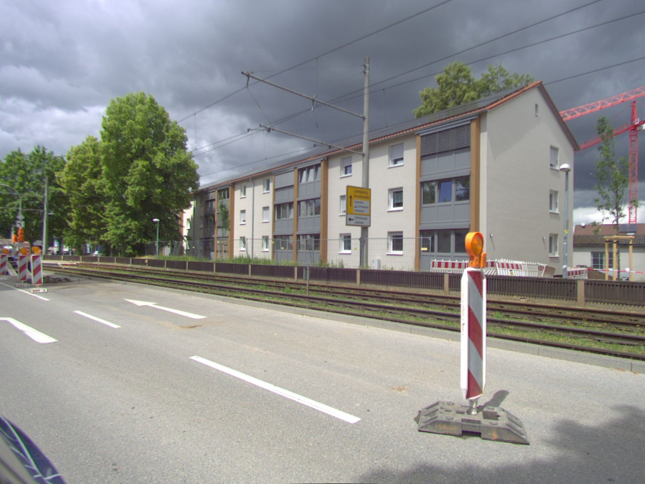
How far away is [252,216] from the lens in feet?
127

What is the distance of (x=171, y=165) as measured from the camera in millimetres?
42833

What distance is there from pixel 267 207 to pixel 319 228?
29.4 ft

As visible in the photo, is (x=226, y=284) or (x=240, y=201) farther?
(x=240, y=201)

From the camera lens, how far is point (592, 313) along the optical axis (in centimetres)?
946

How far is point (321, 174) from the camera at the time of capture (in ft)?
96.0

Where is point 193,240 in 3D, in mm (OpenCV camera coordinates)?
(-16243, -220, 51461)

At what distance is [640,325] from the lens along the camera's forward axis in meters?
7.65

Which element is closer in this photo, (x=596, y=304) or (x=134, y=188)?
(x=596, y=304)

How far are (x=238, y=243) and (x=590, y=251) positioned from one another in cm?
3509

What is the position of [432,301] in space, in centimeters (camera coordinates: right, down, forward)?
(340, 180, 1228)

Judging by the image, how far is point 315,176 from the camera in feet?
99.5

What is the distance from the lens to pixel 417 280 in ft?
46.6

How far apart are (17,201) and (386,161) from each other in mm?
55352

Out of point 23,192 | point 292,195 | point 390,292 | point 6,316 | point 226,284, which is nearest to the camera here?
point 6,316

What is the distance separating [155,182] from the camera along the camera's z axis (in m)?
41.8

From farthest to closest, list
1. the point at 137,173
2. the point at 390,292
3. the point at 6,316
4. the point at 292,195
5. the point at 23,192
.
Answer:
1. the point at 23,192
2. the point at 137,173
3. the point at 292,195
4. the point at 390,292
5. the point at 6,316

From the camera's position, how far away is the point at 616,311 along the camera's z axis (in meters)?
9.11

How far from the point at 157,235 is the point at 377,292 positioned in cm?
3582

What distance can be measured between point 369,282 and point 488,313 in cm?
621

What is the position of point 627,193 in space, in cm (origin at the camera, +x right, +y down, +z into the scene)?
(957, -148, 1222)

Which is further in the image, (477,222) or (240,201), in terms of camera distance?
(240,201)

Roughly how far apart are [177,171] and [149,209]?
5020 millimetres
